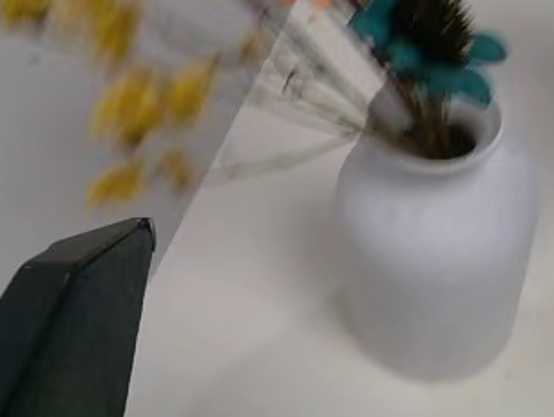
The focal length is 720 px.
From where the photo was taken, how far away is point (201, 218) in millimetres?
395

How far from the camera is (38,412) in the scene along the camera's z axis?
2.62 inches

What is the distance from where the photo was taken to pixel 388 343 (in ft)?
0.966

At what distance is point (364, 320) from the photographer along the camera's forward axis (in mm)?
294

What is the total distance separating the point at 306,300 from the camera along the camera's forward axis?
1.166ft

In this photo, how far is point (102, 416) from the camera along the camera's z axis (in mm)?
83

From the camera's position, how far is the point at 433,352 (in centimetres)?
28.8

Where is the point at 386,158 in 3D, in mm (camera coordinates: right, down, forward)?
(36, -17, 234)

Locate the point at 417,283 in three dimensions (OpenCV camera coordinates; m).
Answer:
(0.049, 0.026, 0.249)

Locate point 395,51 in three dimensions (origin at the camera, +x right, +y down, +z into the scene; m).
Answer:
(0.032, -0.042, 0.188)

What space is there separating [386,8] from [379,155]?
0.063 metres

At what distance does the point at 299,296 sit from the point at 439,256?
0.127 meters

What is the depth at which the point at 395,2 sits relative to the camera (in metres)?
0.183

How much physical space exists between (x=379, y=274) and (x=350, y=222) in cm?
2.1

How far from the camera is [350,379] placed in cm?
32.7
